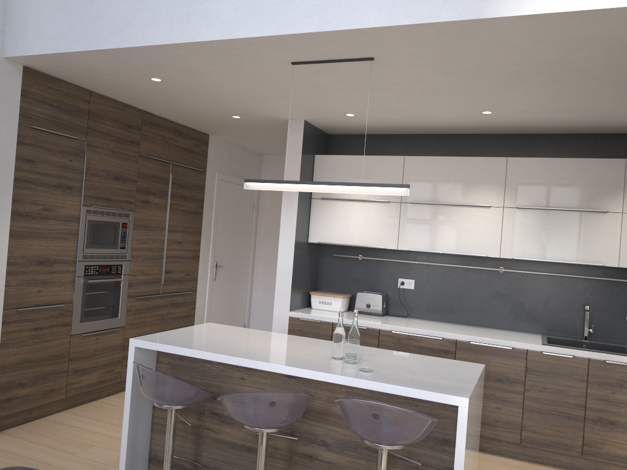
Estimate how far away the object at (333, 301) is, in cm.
499.5
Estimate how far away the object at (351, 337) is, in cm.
280.7
